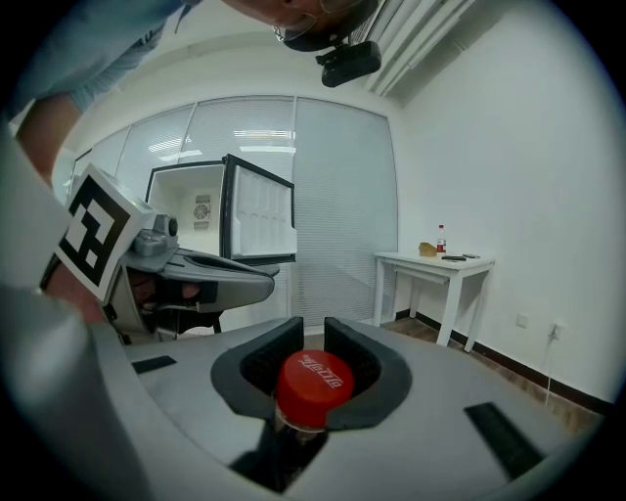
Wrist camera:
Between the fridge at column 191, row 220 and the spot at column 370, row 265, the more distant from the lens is the spot at column 370, row 265.
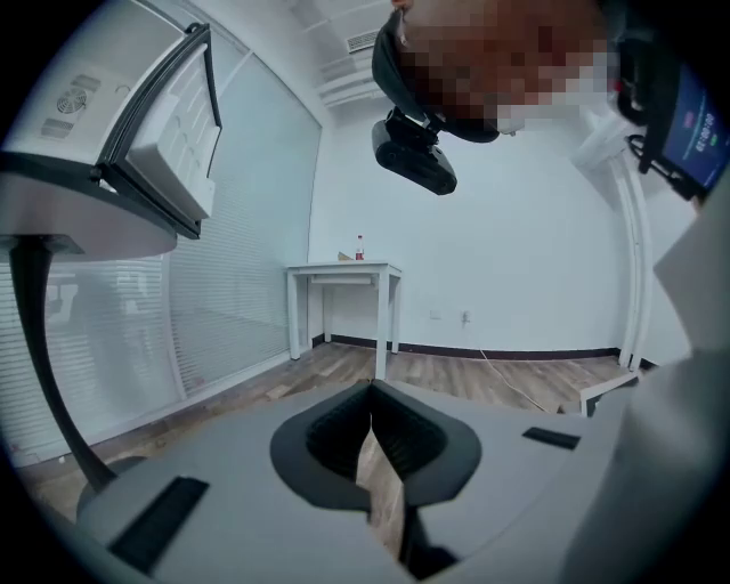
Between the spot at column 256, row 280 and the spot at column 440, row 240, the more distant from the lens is the spot at column 440, row 240.
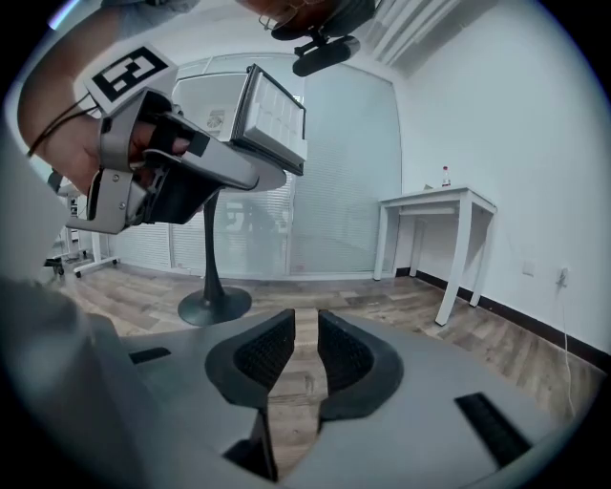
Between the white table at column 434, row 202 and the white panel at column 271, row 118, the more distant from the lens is the white table.
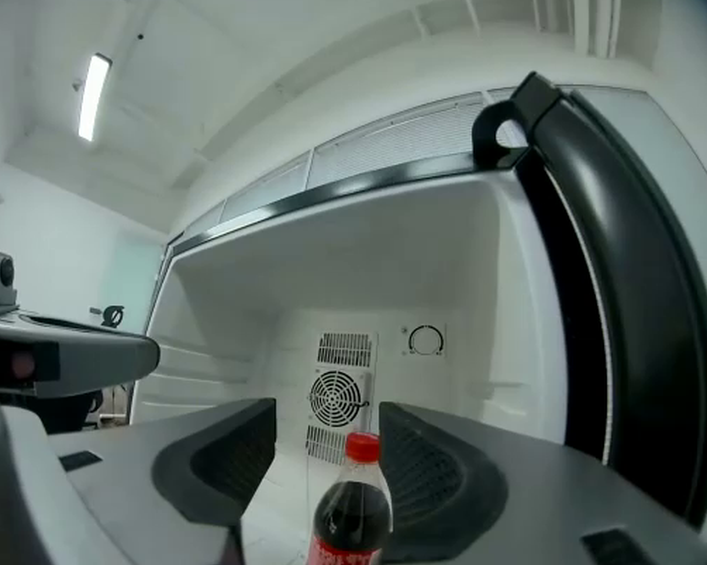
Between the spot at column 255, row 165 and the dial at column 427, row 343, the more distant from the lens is the spot at column 255, row 165.
